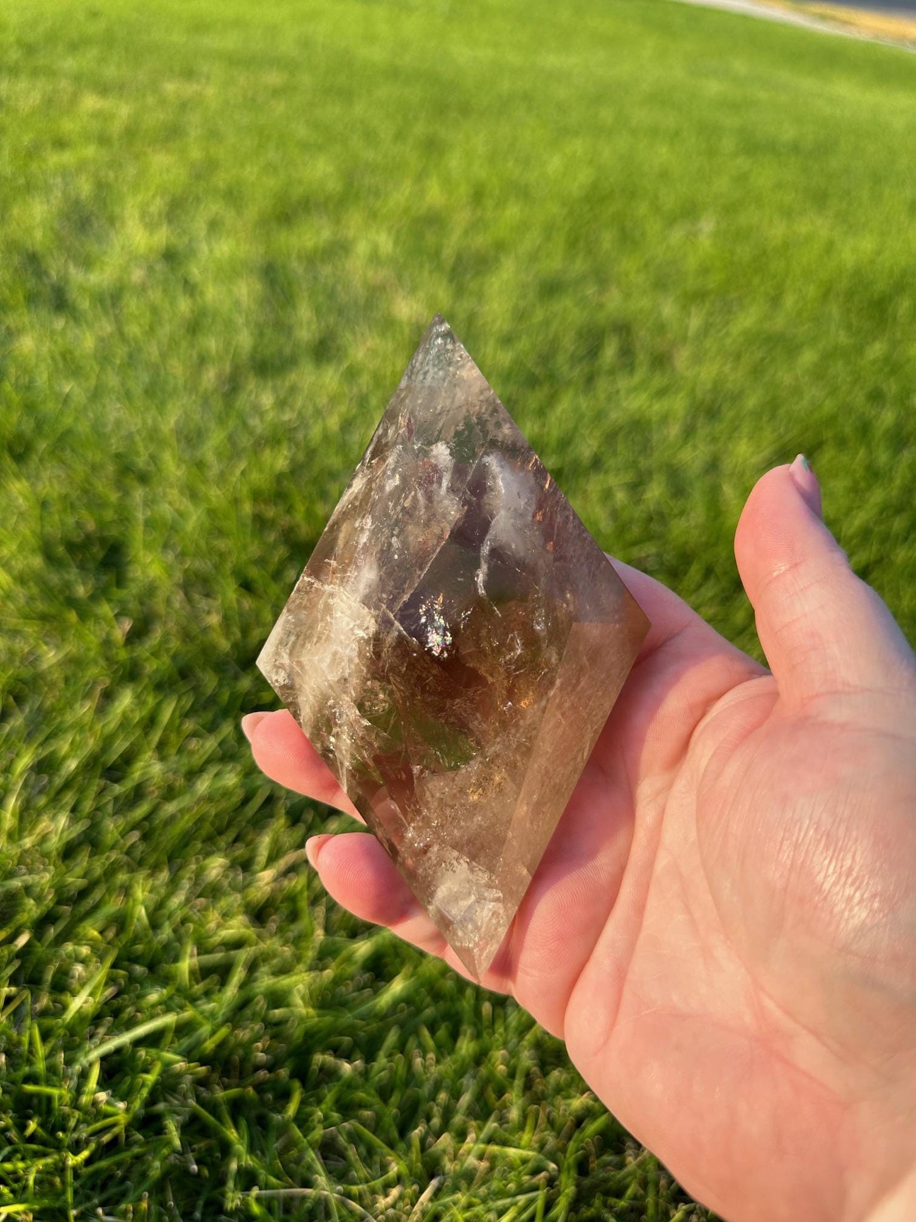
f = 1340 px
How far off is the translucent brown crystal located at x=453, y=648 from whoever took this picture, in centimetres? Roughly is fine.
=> 24
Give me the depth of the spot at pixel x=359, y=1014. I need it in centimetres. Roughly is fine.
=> 26
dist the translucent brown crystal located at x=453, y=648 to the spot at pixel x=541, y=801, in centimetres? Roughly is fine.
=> 3
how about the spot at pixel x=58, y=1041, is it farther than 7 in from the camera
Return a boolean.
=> true
